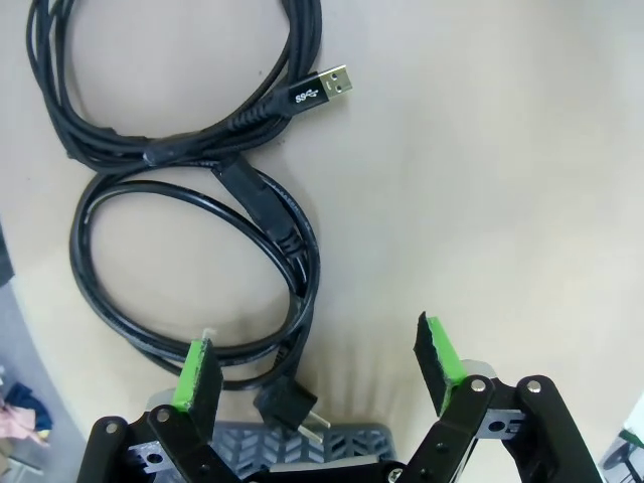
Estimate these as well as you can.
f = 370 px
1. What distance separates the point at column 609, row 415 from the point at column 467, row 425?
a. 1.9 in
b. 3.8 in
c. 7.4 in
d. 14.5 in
d
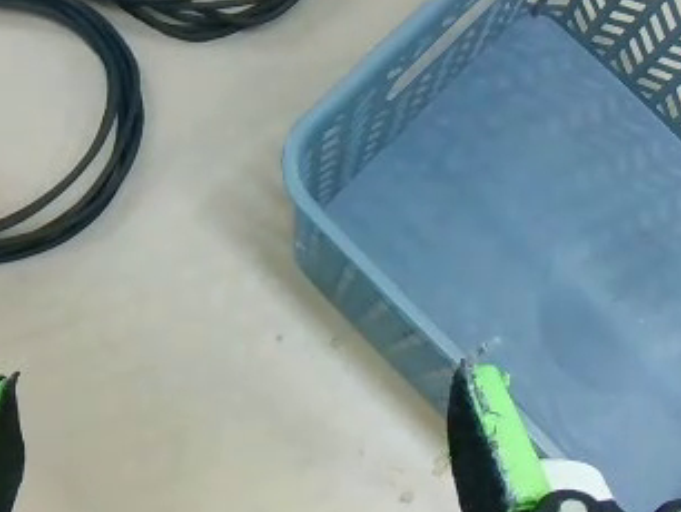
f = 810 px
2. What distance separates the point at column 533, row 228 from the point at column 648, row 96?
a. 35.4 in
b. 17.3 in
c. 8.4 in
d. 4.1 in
d
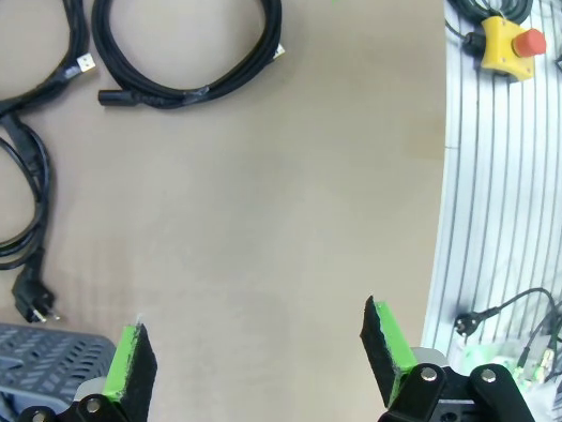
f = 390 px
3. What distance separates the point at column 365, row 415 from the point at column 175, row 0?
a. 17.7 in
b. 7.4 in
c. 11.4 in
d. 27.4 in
a
